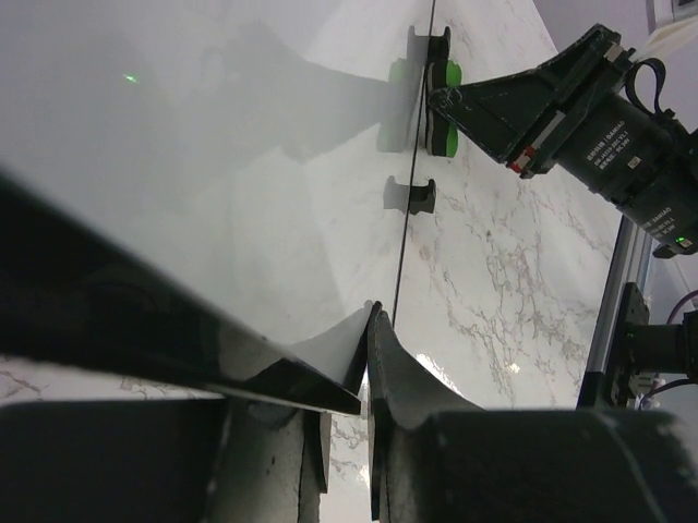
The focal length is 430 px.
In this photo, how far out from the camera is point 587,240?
21.92 inches

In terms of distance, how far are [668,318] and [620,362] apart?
0.790ft

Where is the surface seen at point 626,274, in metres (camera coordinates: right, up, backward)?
(0.398, -0.015, -0.621)

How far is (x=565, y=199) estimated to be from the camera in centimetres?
53.2

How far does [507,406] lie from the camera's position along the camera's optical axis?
392 millimetres

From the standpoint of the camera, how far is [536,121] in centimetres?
28.8

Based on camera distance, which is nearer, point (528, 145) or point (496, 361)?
point (528, 145)

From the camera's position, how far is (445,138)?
342 millimetres

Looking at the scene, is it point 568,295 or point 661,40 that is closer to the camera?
point 661,40

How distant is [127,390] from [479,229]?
12.50 inches

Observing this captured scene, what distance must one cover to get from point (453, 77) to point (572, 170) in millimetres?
116

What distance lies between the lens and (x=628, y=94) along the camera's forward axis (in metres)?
0.278

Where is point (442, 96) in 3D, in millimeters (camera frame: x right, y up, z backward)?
(67, 128, -326)

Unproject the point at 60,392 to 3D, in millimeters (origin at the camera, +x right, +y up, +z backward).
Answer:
(-129, -57, -185)

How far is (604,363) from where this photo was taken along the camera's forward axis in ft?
1.740

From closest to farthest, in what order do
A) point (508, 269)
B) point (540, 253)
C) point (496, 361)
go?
point (496, 361)
point (508, 269)
point (540, 253)

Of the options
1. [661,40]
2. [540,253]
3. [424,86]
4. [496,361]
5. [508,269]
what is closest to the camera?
[661,40]

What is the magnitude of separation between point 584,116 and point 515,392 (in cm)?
25.4

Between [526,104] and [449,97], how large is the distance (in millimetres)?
57

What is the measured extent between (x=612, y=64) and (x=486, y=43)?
244 mm

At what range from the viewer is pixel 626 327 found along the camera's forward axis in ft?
1.871

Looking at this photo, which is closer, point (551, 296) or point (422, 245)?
point (422, 245)

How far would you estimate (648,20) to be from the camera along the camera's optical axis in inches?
10.67
